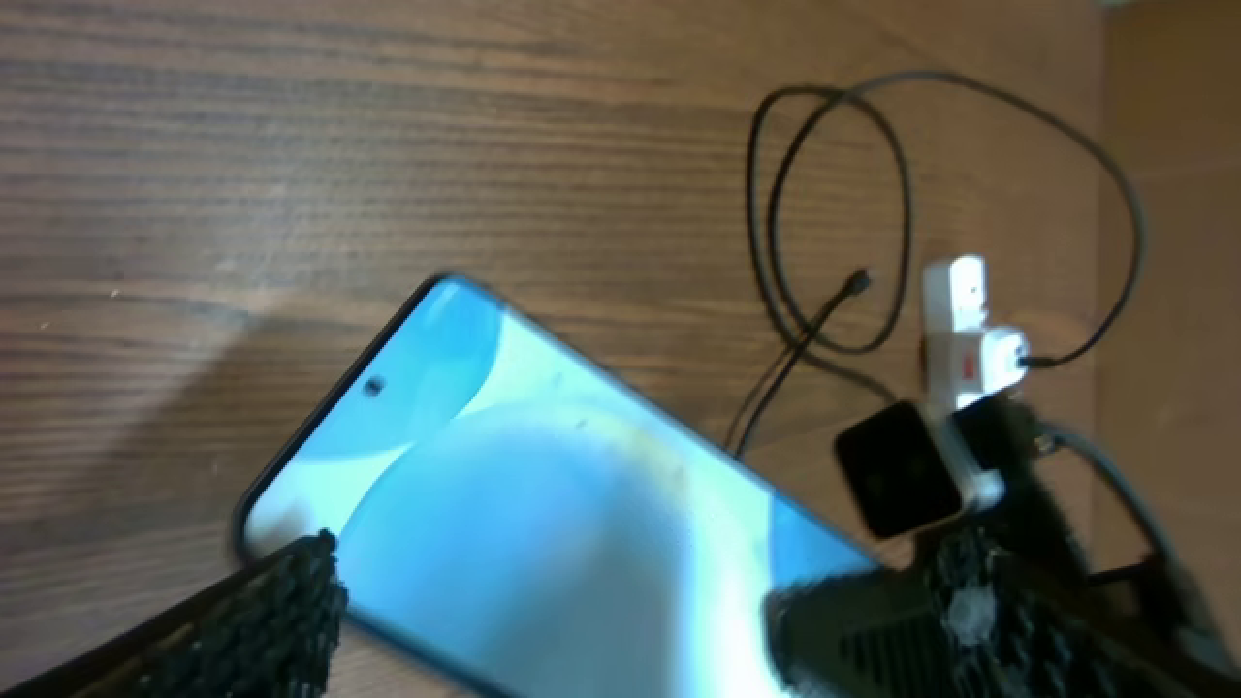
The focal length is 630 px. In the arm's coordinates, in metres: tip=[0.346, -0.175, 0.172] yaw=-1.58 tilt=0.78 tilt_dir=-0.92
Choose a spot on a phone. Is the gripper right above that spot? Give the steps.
Phone: at (571, 549)
Spot straight below the gripper: (509, 522)
Gap right in the picture ≈ 0.012 m
Gap up in the picture ≈ -0.007 m
Picture right, in the arm's axes = (cos(yaw), sin(yaw)) = (cos(-1.58), sin(-1.58)) = (-0.009, -1.000)
Picture up, in the arm's axes = (-sin(yaw), cos(yaw)) = (1.000, -0.009)
Move = gap right × picture right + gap up × picture up = 0.012 × (-0.009, -1.000) + (-0.007) × (1.000, -0.009) = (-0.007, -0.012) m
Goal = tip + move = (0.346, -0.175) + (-0.007, -0.012) = (0.339, -0.187) m
Distance to move = √((-0.007)² + (-0.012)²) = 0.014 m
Lined up (within 0.02 m)? 0.014 < 0.02, so yes
